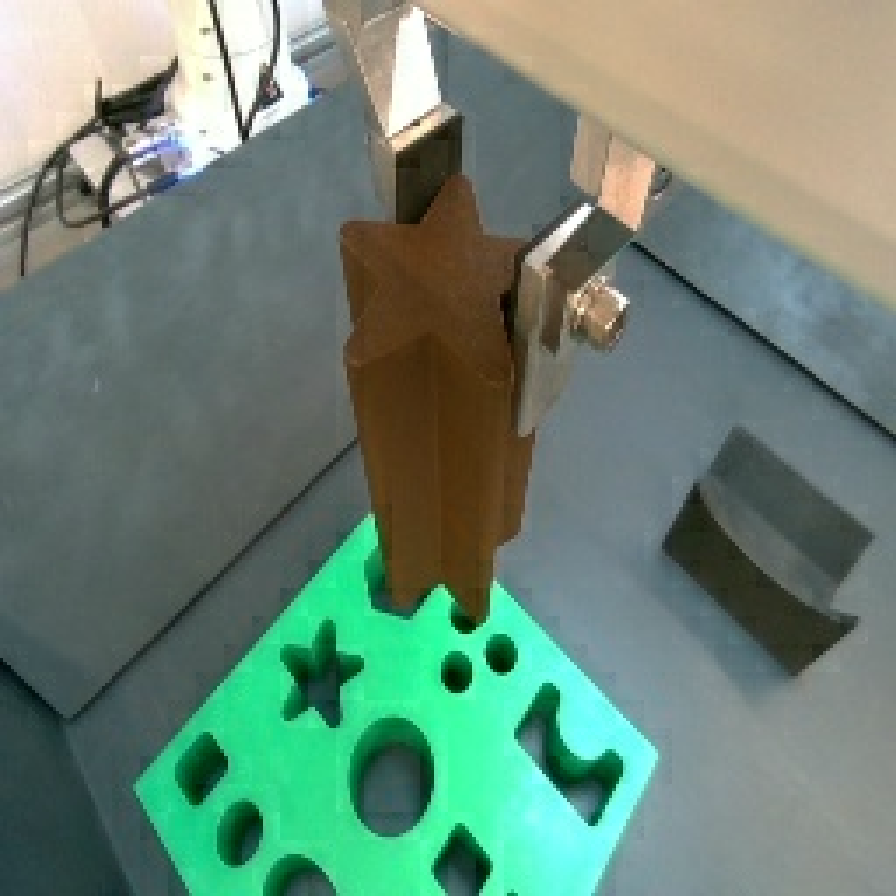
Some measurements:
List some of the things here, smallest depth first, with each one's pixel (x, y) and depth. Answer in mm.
green shape sorter board: [533, 778]; 335 mm
dark brown curved block: [768, 544]; 457 mm

